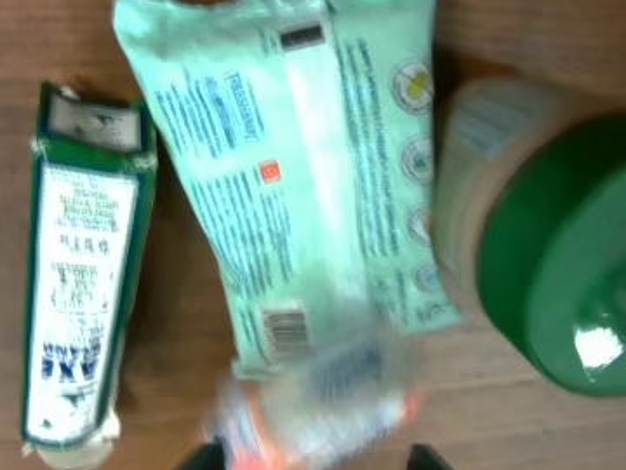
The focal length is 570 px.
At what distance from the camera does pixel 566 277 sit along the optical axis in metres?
0.12

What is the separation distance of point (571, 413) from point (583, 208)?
0.617 ft

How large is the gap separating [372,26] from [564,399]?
0.20m

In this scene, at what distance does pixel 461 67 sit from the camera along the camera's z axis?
0.18m

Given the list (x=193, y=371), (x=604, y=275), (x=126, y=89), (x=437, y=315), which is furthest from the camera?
(x=193, y=371)

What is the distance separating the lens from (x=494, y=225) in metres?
0.14

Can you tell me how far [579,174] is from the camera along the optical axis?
0.12 metres

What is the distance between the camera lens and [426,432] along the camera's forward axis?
0.25 meters

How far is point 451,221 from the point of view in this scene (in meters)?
0.15

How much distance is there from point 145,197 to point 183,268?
0.148 ft

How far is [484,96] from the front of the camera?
0.16 m

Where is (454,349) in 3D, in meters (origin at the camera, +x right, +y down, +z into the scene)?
(0.059, 0.048, 0.233)

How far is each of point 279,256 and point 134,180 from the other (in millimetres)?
45

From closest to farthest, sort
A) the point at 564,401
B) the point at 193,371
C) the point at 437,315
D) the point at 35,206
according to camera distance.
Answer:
the point at 35,206
the point at 437,315
the point at 193,371
the point at 564,401

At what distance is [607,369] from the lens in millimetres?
135

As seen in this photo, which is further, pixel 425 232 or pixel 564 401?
pixel 564 401

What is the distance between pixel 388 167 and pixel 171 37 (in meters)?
0.07

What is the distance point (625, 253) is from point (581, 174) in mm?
20

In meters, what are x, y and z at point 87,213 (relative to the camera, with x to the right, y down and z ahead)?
(-0.059, -0.006, 0.147)

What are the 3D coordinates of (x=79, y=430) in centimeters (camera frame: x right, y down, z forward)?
(-7.2, 6.0, 17.0)

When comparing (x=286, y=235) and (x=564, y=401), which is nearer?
(x=286, y=235)

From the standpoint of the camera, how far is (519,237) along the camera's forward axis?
0.418 ft
